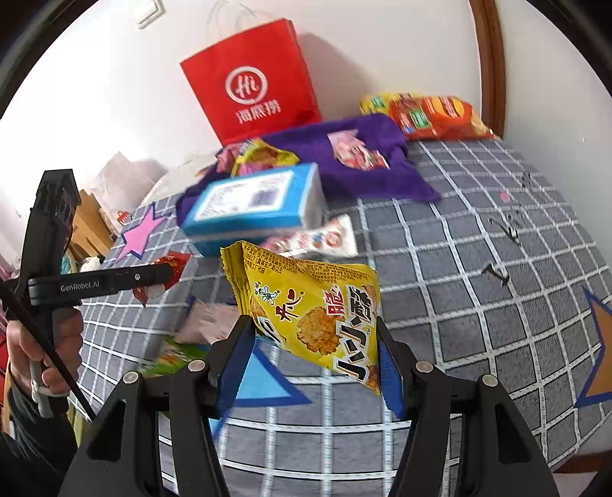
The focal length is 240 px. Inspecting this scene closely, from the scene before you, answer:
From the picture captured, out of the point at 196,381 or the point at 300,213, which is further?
the point at 300,213

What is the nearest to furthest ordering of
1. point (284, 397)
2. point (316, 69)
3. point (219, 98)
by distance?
point (284, 397), point (219, 98), point (316, 69)

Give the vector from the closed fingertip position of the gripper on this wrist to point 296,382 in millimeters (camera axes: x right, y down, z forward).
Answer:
(-12, 58, 34)

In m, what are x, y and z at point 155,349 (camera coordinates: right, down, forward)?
(-0.176, 0.101, 0.209)

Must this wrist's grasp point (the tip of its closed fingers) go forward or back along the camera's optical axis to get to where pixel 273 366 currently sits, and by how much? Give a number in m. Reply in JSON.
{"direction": "forward", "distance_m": 0.046}

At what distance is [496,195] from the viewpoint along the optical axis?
0.227 meters

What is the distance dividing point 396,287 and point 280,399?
135 mm

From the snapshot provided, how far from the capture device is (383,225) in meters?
0.247

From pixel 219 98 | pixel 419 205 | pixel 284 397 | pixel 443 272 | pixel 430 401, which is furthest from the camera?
pixel 219 98

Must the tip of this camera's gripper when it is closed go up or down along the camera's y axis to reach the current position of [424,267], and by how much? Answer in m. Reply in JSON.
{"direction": "up", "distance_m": 0.030}

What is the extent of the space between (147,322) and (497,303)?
37.9cm

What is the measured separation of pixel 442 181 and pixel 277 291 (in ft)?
0.907

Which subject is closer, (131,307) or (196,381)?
(196,381)

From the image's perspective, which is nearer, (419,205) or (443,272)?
(443,272)

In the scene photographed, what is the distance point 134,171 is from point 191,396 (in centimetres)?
76.1

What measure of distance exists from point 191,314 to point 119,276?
0.090 m

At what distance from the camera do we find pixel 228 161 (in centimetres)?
37.9

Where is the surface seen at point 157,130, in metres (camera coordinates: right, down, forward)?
(-0.458, -0.388, 0.514)

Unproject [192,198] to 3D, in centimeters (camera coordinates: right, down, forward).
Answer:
(-18.9, -9.9, 33.5)

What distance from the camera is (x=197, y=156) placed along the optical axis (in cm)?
59.9

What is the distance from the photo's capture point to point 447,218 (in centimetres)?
22.5

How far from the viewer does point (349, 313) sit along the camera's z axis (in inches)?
4.05

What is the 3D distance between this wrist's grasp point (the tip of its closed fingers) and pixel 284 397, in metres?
0.077

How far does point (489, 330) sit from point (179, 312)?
0.310m

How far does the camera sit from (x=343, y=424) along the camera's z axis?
137 mm

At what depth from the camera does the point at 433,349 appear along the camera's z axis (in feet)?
0.496

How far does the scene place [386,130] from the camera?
0.332m
